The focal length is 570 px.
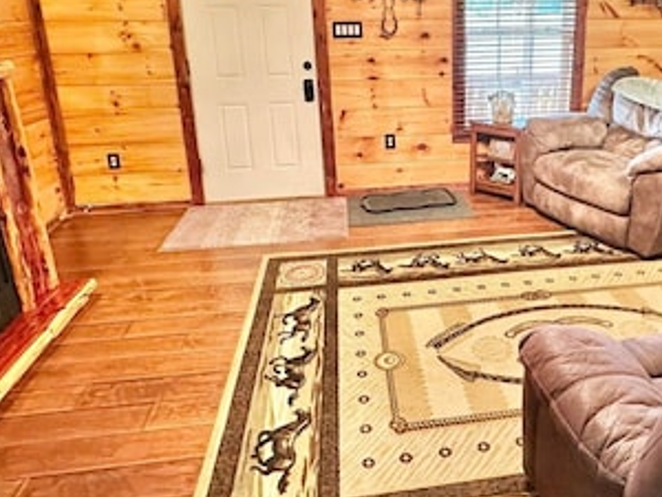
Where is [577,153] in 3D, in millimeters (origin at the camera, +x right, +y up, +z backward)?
(1675, 643, -3631)

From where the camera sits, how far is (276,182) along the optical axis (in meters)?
4.54

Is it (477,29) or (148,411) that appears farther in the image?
(477,29)

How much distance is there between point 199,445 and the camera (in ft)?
7.27

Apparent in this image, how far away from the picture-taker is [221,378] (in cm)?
254

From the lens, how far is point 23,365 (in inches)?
105

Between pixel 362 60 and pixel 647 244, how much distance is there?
2380 millimetres

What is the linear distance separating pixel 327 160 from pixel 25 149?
2.04 m

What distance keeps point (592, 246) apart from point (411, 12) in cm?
215

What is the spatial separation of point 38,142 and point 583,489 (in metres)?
4.06

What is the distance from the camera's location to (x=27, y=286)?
3.05 metres

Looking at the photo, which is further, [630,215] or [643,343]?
[630,215]

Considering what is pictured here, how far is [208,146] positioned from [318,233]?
1.21 m

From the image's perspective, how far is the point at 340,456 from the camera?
207cm

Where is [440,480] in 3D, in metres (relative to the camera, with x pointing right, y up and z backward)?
(0.36, -0.71, -1.91)

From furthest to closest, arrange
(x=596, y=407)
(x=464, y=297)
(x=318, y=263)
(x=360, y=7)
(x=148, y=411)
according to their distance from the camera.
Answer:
(x=360, y=7) → (x=318, y=263) → (x=464, y=297) → (x=148, y=411) → (x=596, y=407)

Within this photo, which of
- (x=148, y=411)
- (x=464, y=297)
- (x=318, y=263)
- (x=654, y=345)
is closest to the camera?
(x=654, y=345)

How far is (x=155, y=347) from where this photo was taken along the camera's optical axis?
2.79 m

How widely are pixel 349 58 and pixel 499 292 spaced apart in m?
2.21

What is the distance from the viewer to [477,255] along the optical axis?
10.9 feet

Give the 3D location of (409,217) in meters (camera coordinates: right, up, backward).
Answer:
(0.56, 0.23, -3.97)

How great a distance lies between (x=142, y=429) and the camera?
7.61 feet

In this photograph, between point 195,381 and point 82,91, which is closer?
point 195,381
